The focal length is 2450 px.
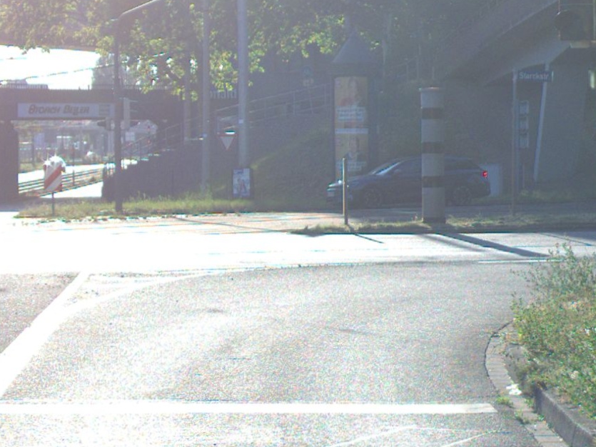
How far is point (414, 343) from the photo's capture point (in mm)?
20244

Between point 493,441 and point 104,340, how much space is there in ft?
23.7

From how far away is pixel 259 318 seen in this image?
75.1ft

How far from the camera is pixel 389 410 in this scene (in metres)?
15.0

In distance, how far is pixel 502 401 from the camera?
51.0ft

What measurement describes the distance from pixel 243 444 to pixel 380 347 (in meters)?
6.59

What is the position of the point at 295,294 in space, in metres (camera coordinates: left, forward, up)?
(0.02, 26.25, -0.76)

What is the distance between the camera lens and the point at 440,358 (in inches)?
739

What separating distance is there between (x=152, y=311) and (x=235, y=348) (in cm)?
437

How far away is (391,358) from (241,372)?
1.75 metres

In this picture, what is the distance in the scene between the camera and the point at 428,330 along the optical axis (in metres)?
21.3

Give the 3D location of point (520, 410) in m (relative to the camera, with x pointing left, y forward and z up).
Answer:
(-1.38, 15.06, -1.14)

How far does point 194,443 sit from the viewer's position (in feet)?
43.3

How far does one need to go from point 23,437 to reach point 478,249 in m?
23.1

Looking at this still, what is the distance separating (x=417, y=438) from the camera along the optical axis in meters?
13.6

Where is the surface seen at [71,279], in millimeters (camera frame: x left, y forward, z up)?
(2677, 29020, -657)

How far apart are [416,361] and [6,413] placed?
14.6 ft

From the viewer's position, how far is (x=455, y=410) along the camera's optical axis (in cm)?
1503
